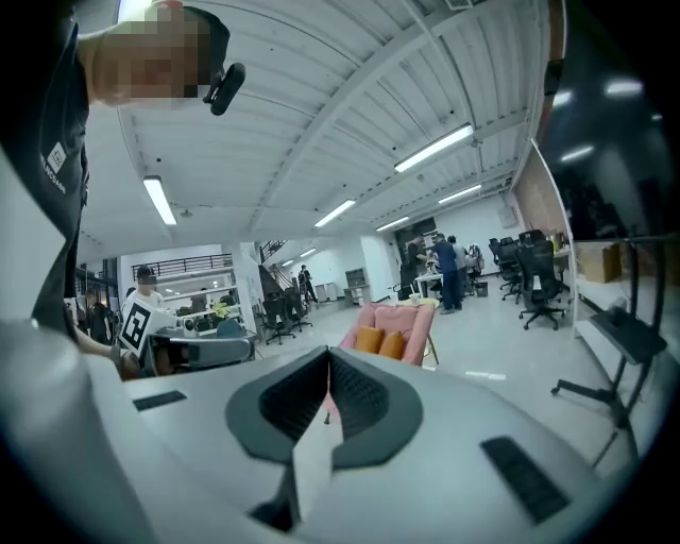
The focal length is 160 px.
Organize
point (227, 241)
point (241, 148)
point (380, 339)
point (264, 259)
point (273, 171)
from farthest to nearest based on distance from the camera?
1. point (264, 259)
2. point (227, 241)
3. point (273, 171)
4. point (241, 148)
5. point (380, 339)

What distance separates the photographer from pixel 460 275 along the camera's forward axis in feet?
9.040

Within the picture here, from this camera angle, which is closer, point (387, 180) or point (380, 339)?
point (380, 339)

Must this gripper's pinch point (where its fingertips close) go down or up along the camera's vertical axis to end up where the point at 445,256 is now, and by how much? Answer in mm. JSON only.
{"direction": "up", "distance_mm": 363}

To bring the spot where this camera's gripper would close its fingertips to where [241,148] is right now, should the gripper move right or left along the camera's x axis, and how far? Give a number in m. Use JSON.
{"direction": "left", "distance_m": 1.067}

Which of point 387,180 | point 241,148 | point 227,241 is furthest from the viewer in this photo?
point 227,241

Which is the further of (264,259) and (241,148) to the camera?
(264,259)

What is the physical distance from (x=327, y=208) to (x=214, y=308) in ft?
11.389

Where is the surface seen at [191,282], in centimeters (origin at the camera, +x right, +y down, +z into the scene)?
(-309.9, 21.8, 295.1)

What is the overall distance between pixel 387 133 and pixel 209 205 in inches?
120.68

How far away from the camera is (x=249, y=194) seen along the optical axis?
249.6 cm

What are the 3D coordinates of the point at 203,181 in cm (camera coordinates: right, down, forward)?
(-182.0, -131.6, 177.2)

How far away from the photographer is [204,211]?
241.5cm

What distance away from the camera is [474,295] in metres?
3.113

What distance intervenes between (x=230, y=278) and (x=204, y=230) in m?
1.270

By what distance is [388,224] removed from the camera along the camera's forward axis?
4.862m

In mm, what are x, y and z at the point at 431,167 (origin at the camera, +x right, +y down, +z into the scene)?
(2140, -2210, 2691)

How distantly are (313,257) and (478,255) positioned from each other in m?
4.770

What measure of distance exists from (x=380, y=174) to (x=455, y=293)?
2.808 meters

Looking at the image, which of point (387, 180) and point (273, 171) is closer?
point (273, 171)

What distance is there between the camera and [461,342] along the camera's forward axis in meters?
1.615

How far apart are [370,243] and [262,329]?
12.629 ft

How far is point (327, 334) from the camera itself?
11.056 ft

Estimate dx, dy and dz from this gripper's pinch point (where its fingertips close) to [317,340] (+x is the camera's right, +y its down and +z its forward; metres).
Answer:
(-0.255, 1.338, 3.015)

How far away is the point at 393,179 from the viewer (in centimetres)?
290.3

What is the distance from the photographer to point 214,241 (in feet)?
10.840

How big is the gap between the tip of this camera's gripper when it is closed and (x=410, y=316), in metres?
0.980
